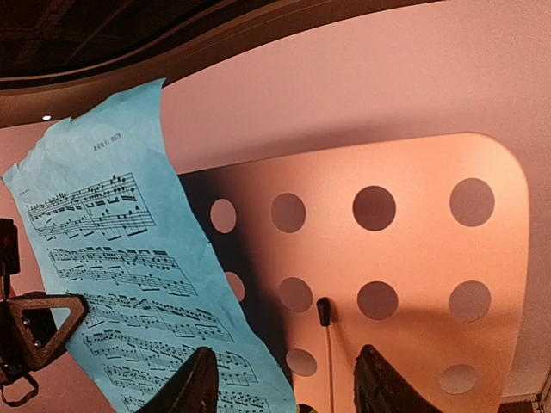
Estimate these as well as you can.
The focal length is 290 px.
Taking pixel column 310, row 61 as the reference, pixel column 197, row 120 is farther away by 0.13 meters.
In this image, the depth of pixel column 383, row 54 is roughly 0.45 meters.
From where the picture was taken, pixel column 186, row 224 is about 0.14 meters away.
The Euclidean distance from pixel column 148, row 200 to pixel column 197, row 120 measures 0.55 meters.
Measured from the camera, the closer of pixel column 351, row 210 and pixel column 260, row 229 is pixel column 351, row 210.
In camera coordinates, pixel column 148, row 200 has a depth of 0.14 meters.
